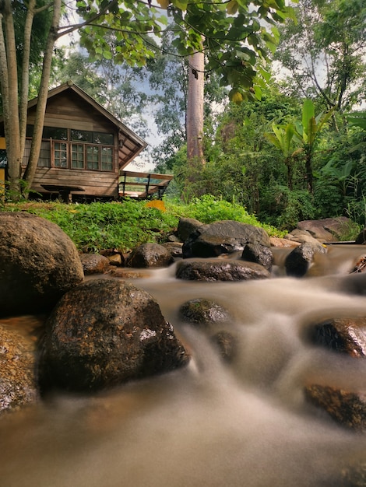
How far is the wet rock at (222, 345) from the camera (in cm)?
248.8
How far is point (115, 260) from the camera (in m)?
5.531
